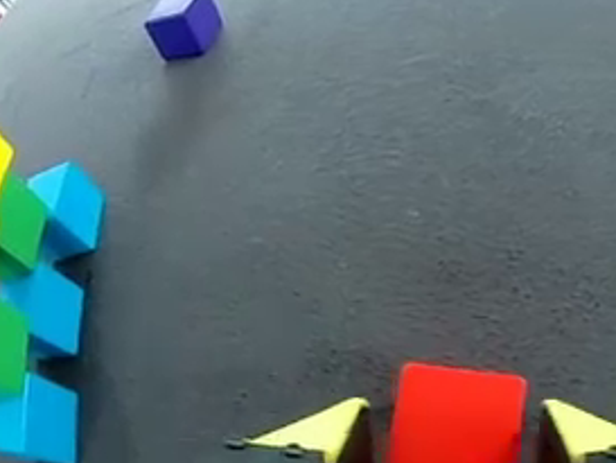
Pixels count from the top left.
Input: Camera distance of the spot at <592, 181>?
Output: 15.2 centimeters.
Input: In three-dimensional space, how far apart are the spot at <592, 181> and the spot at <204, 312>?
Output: 15.3 centimeters.
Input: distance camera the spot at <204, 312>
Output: 17.5 centimeters.
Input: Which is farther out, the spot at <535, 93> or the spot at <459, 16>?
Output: The spot at <459, 16>.
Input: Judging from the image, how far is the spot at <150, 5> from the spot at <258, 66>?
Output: 16.1 centimeters.
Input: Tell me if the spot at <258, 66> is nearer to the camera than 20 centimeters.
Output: No.
